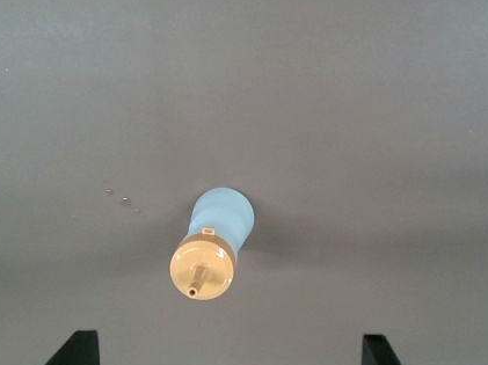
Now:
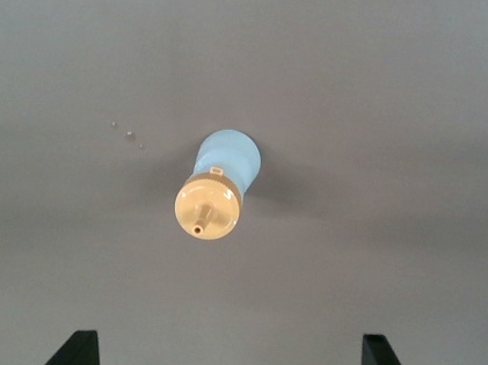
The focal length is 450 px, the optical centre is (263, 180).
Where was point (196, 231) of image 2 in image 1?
[191, 293]
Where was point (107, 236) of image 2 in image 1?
[108, 302]
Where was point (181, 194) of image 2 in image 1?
[175, 256]
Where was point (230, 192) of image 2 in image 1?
[222, 251]
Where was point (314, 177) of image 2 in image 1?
[308, 227]
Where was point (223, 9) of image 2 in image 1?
[205, 75]
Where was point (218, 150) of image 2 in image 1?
[210, 209]
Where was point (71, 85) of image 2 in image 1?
[65, 157]
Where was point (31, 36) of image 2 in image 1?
[26, 114]
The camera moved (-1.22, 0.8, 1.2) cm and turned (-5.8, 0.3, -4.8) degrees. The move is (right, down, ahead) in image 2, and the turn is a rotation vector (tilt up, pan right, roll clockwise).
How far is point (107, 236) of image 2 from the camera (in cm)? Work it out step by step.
In image 1: (108, 302)
Lens distortion: small
With the camera's turn undone = (108, 302) rotated by (5.8, -0.3, 4.8) degrees = (101, 241)
Disparity in x = 101 - 107 = -6 px, too small to triangulate
Depth ≈ 54.9 cm
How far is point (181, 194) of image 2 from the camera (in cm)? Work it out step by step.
In image 1: (175, 256)
Lens distortion: small
With the camera's turn undone = (175, 256) rotated by (5.8, -0.3, 4.8) degrees = (169, 202)
Disparity in x = 169 - 181 = -12 px
Pixels from centre = 169 - 263 = -94 px
Depth = (focal length · move right - pixels from centre · move ahead) / disparity = (450 · (-1.22) - (-94) · 1.2) / (-12) = (-549 - (-112.8)) / (-12) = -436.2 / (-12) = 36.4 cm
